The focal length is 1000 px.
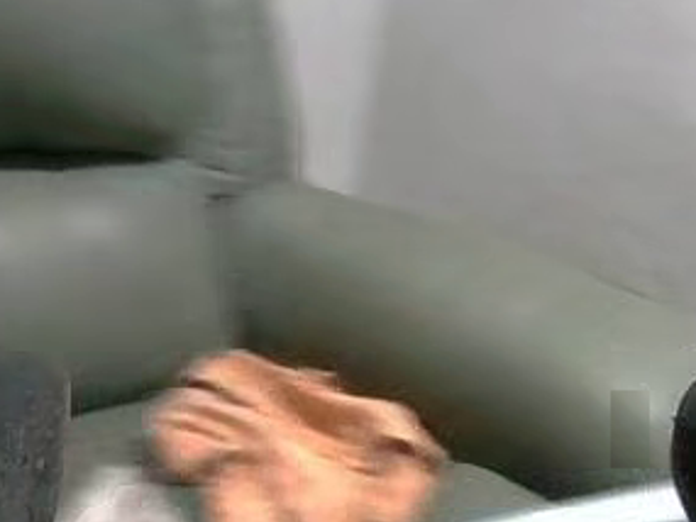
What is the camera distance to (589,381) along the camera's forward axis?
0.861m

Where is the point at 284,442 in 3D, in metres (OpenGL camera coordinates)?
(-0.057, -0.160, -0.868)

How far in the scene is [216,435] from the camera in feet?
2.806

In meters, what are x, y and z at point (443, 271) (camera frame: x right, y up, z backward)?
(0.093, -0.011, -0.997)

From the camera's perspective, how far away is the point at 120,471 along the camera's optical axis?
2.722ft

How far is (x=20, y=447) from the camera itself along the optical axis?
0.276 ft

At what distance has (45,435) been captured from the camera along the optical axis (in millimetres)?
92

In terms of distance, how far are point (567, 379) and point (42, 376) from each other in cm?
81.2

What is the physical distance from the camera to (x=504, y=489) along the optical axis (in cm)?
84.9

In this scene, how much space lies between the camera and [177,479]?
833 millimetres

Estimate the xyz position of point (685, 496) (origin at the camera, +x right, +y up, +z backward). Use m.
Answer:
(0.035, -0.025, -0.104)

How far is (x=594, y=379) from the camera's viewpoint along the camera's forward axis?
862mm

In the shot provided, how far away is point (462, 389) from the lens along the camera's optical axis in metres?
0.909
